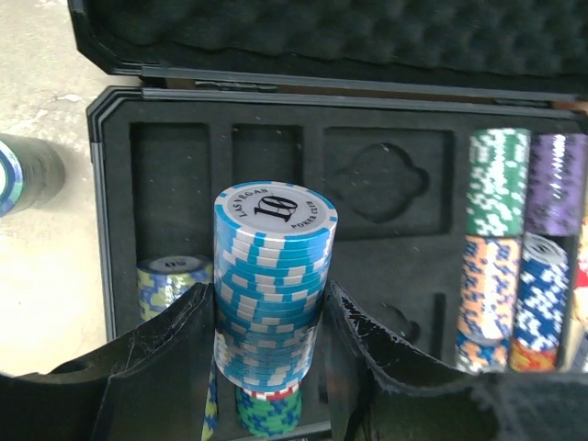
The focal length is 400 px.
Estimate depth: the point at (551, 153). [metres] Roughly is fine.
Maybe 0.27 metres.
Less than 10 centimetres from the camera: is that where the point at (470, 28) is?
No
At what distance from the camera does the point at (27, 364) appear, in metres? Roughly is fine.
Maybe 0.24 metres.
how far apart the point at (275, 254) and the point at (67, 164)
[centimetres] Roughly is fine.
The distance is about 18 centimetres.
